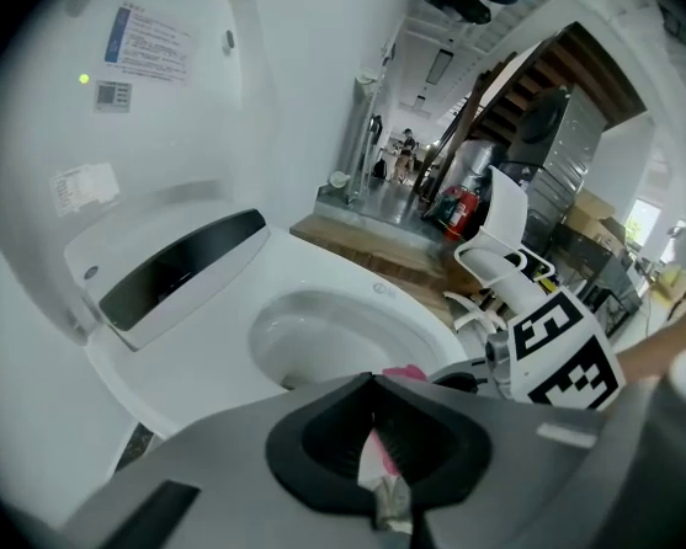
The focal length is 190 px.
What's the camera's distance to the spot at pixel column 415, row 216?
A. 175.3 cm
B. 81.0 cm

A.

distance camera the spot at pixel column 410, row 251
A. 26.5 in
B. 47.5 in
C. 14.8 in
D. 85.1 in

B.

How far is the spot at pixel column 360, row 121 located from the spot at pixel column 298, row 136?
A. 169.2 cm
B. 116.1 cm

B.

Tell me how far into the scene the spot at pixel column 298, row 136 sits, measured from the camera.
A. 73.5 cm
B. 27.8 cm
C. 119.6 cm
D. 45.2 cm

A.

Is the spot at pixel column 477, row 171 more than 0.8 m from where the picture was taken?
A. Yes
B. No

A.

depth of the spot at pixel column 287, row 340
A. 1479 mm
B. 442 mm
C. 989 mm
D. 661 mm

B.

